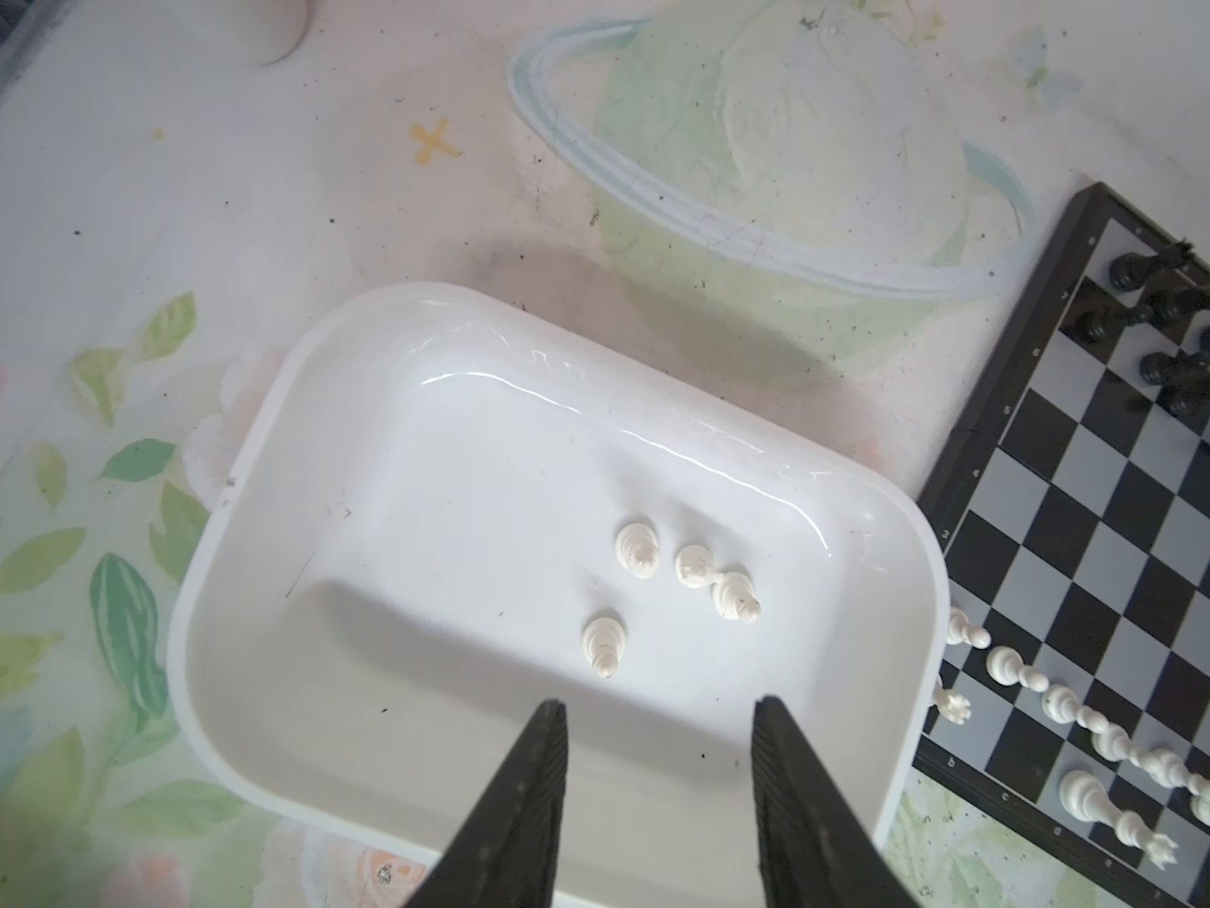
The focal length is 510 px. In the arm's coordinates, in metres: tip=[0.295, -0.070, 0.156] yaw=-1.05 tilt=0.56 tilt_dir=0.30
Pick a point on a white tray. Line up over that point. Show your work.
White tray: at (439, 474)
Spot straight below the gripper: (616, 585)
Error right in the picture ≈ -0.078 m
Error up in the picture ≈ 0.048 m
Picture right, in the arm's axes = (cos(yaw), sin(yaw)) = (cos(-1.05), sin(-1.05)) = (0.498, -0.867)
Picture up, in the arm's axes = (-sin(yaw), cos(yaw)) = (0.867, 0.498)
Move = error right × picture right + error up × picture up = -0.078 × (0.498, -0.867) + 0.048 × (0.867, 0.498) = (0.003, 0.092) m
New position = tip + move = (0.295, -0.070) + (0.003, 0.092) = (0.298, 0.022) m
Distance to move = √(0.003² + 0.092²) = 0.092 m
Lined up to begin with (within 0.02 m)? 0.092 ≥ 0.02, so no
